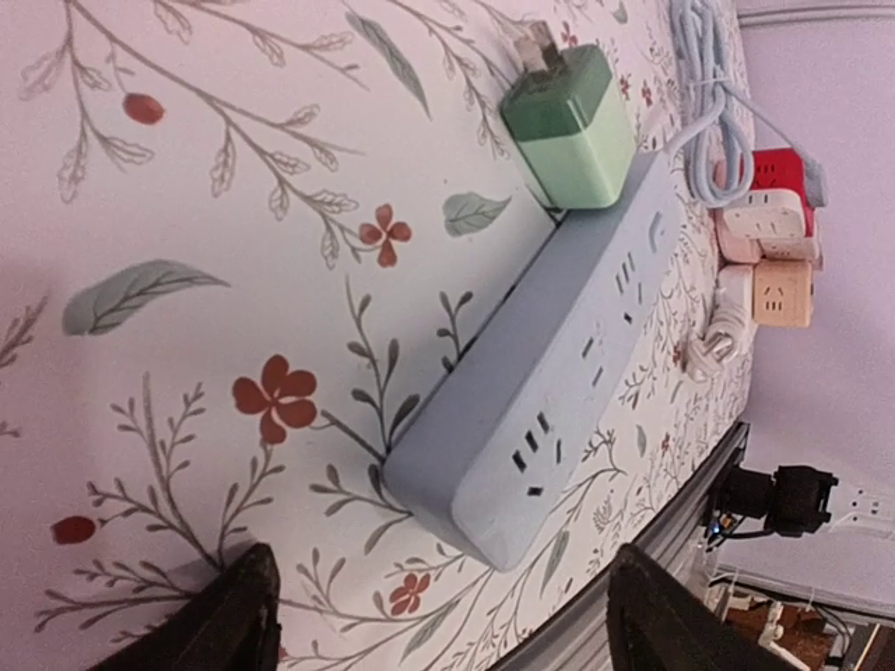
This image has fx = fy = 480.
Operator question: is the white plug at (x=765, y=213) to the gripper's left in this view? no
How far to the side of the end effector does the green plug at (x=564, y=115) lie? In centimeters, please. The left-right offset of the green plug at (x=564, y=115) with respect to the end effector is 3.5 centimeters to the right.
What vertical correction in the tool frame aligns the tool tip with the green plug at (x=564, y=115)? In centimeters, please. In the end effector's frame, the vertical correction needed to align with the green plug at (x=564, y=115) is 9.0 centimeters up.
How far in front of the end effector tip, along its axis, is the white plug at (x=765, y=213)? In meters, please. The white plug at (x=765, y=213) lies ahead of the gripper tips, along the gripper axis, by 0.243 meters.
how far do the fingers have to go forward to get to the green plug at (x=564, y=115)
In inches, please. The forward offset of the green plug at (x=564, y=115) from the gripper's fingertips along the gripper's axis is 3.2 inches.
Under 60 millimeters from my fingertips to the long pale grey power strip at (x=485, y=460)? yes
